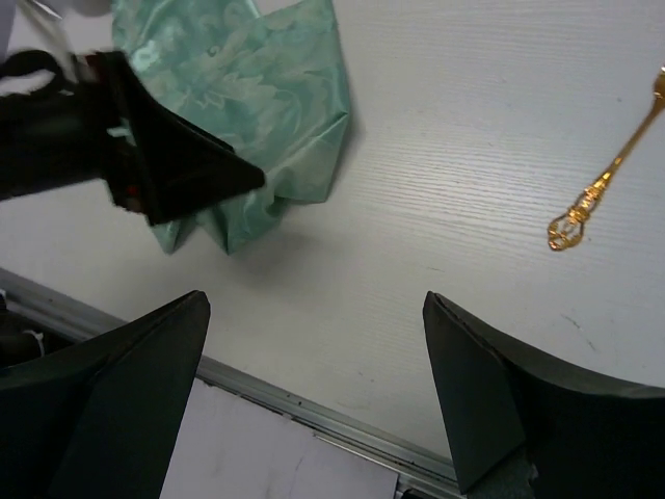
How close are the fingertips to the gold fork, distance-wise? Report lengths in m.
0.267 m
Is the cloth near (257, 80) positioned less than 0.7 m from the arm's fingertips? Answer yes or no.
Yes
